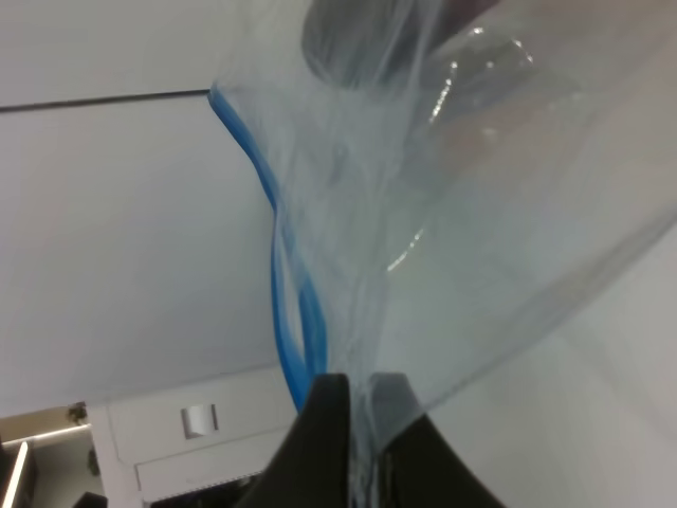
The estimated depth of pixel <481, 414> from the camera is 395 millimeters.
The camera's distance to pixel <660, 394> comes out to 259 millimeters.
Along the camera's viewing axis, pixel <674, 406> is 253 millimeters out.
Pixel <660, 394> and pixel <481, 414> sit about 148 millimeters from each other.
